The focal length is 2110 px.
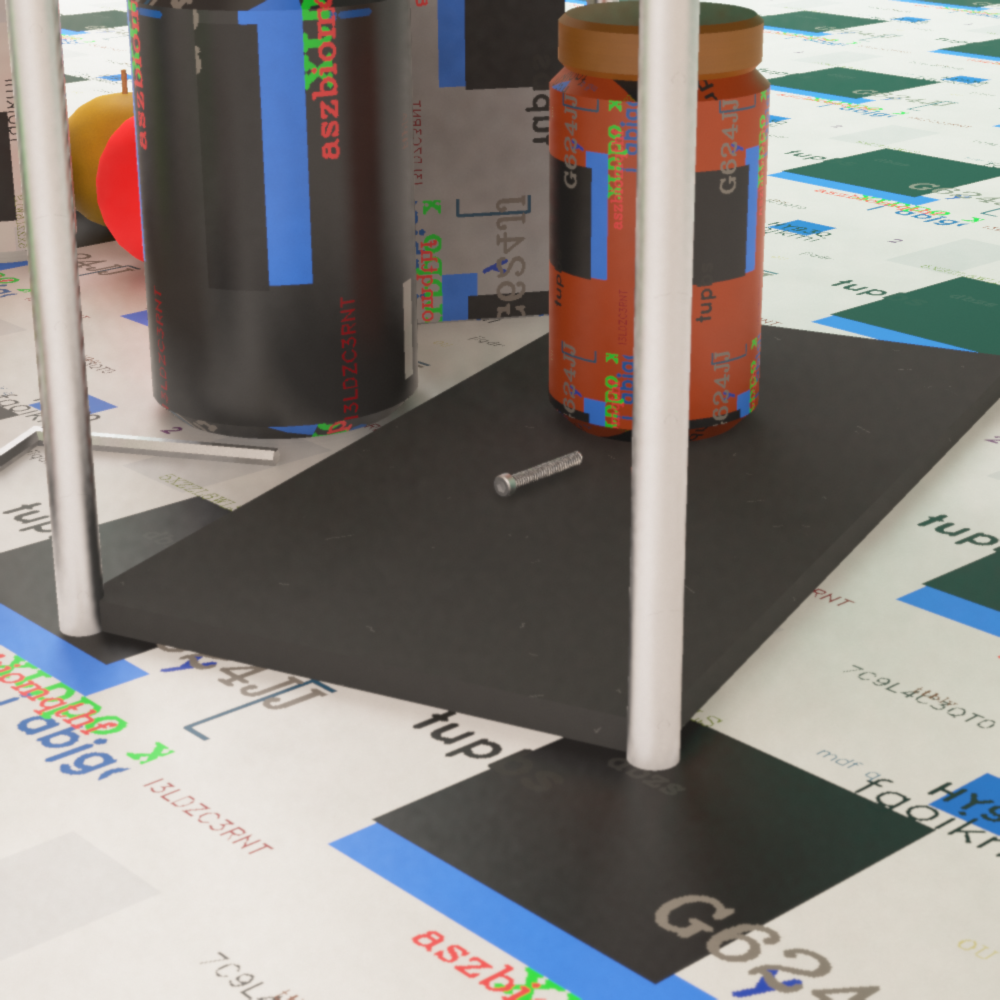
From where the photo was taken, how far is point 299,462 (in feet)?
2.076

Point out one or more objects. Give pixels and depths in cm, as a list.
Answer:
- hex key (149,448): 63.7 cm
- bolt (535,473): 58.7 cm

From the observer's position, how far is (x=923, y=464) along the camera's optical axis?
0.615 m

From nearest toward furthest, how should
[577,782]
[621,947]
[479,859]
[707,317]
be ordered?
1. [621,947]
2. [479,859]
3. [577,782]
4. [707,317]

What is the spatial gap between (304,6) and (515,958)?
1.051 ft

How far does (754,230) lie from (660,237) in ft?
0.676

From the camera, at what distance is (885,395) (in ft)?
2.177

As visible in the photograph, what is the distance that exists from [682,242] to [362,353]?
250mm

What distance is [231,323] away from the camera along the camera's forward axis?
0.635 metres

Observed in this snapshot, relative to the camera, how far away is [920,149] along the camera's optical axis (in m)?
1.067

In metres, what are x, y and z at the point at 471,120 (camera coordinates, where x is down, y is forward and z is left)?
(-0.135, 0.750, 0.010)

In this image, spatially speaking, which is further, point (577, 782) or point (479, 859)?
point (577, 782)

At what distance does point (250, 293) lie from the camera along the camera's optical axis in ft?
2.069

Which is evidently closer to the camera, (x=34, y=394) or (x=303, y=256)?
(x=303, y=256)

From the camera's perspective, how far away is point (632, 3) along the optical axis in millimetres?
622

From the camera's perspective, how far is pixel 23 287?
825 millimetres

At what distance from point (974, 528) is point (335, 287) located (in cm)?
20.1

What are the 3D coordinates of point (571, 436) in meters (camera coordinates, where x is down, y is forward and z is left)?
(-0.019, 0.629, -0.021)
